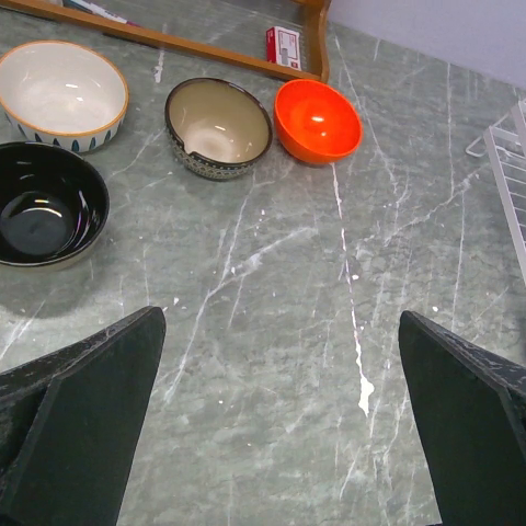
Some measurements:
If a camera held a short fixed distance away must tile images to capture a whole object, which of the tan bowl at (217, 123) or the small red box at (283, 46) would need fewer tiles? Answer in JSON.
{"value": "the small red box"}
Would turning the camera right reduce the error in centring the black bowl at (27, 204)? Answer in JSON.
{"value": "no"}
